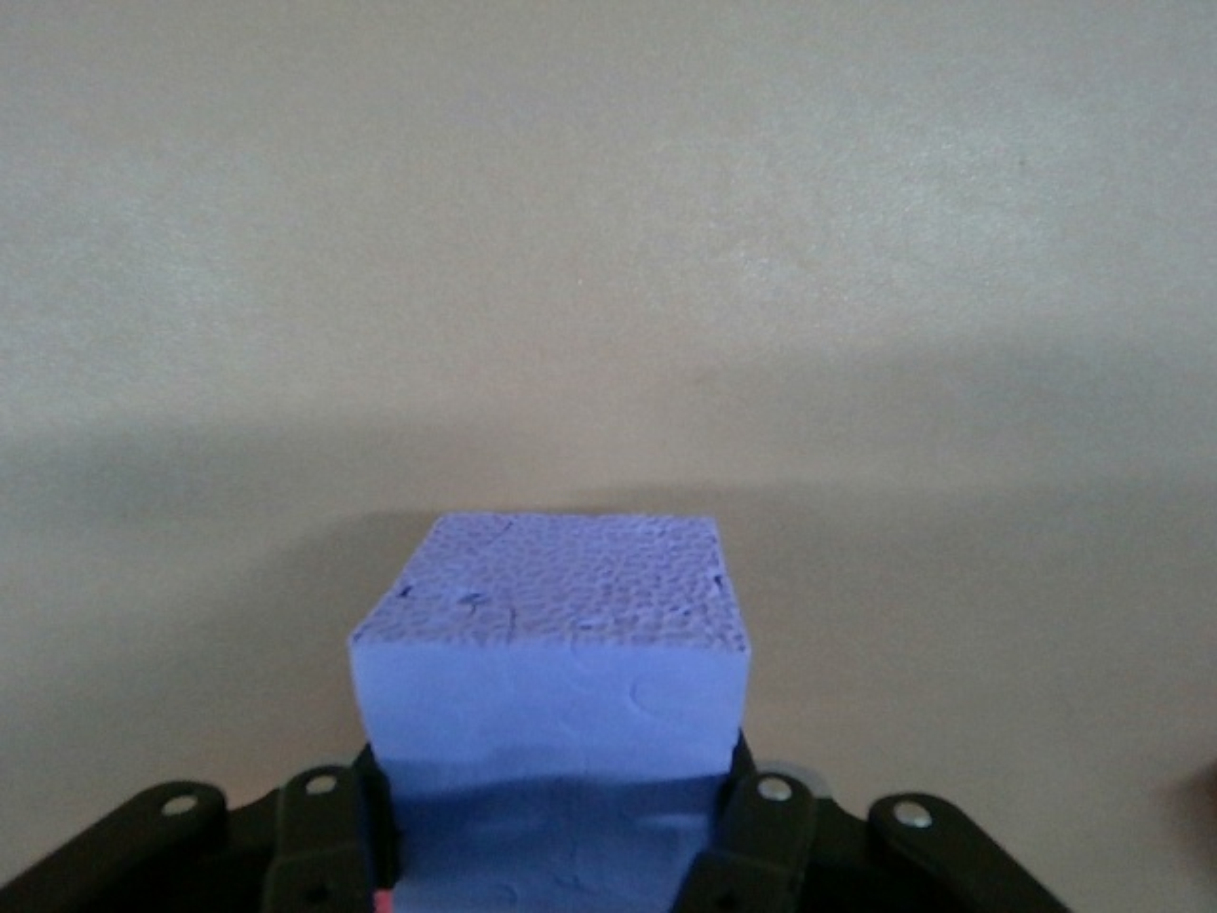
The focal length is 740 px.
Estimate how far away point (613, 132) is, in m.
0.20
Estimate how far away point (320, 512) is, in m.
0.21
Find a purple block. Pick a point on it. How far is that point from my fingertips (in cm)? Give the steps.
Where the fingertips would meet: at (568, 743), depth ≈ 16.4 cm
Purple block: at (552, 664), depth ≈ 11.1 cm
Ahead = object depth - fingertip depth = 11.1 - 16.4 = -5.3 cm
Right of the fingertips ≈ 0.1 cm
Down from the fingertips ≈ -3.2 cm
Distance = √(ahead² + right² + down²) = √((-5.3)² + 0.1² + (-3.2)²) = 6.2 cm
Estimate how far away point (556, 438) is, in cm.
21.7
